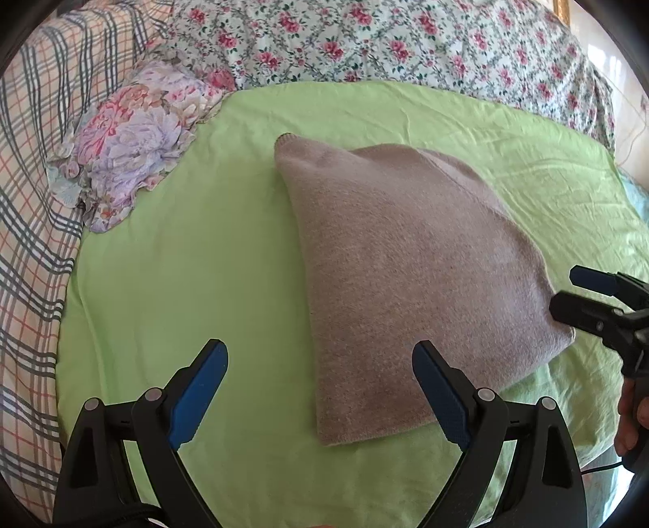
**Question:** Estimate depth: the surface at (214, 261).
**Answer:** 25.4 centimetres.

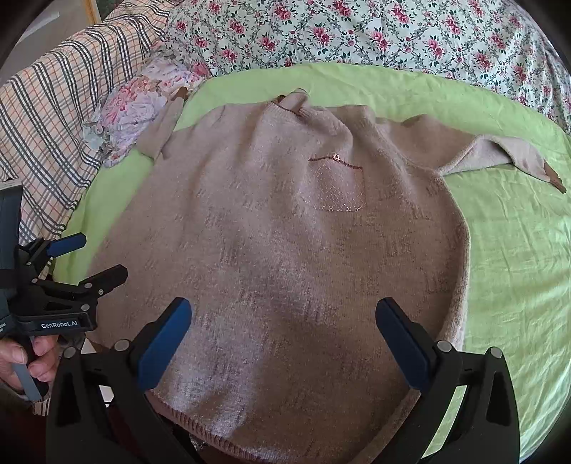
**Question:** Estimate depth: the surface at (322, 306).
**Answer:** 16.5 centimetres.

